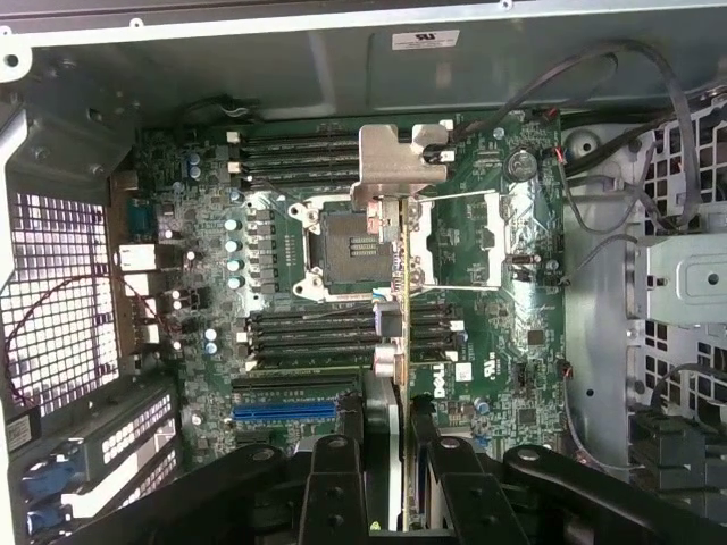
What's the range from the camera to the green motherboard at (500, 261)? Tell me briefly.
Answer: Its depth is about 26.9 centimeters.
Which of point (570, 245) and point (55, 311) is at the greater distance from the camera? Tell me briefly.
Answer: It would be point (570, 245).
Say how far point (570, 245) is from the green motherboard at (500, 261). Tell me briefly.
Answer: Straight line: 8.7 centimeters.
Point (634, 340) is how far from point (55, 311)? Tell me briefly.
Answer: I'd say 38.4 centimeters.
